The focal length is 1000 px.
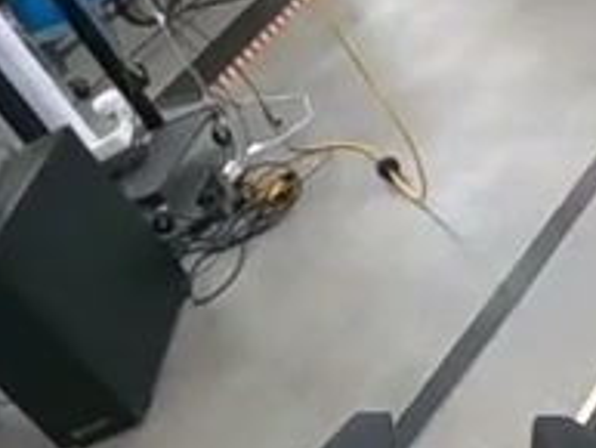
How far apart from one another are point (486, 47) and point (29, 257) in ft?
4.955

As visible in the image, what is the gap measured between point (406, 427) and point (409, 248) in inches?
24.17

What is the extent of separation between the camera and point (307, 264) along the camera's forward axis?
2.622 m

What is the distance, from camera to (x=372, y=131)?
3.025m

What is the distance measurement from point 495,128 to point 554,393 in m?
1.041

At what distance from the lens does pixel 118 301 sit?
2573 mm

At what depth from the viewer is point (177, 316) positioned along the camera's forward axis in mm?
2776

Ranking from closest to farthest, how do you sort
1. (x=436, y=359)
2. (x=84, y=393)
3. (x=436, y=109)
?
(x=436, y=359) < (x=84, y=393) < (x=436, y=109)

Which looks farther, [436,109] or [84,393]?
[436,109]

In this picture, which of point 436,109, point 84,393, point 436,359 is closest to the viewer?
point 436,359

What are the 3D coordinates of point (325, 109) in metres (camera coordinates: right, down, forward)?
(0.098, -0.375, 3.354)

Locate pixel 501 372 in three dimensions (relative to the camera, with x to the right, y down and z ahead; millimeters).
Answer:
(390, 283, 1875)

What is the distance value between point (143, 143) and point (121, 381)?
1317mm

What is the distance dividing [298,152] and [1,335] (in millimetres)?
1191

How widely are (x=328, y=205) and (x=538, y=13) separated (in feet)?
2.932

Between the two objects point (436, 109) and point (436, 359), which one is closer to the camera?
point (436, 359)

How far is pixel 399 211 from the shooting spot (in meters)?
2.571

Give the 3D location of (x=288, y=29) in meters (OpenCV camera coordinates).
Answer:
(-0.030, -0.801, 4.217)

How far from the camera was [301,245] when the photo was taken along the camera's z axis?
2.721m

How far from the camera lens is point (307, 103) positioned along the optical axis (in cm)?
348.6

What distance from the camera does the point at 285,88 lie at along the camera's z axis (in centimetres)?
370.1

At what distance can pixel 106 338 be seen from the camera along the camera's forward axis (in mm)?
2462

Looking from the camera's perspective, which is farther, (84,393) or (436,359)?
(84,393)
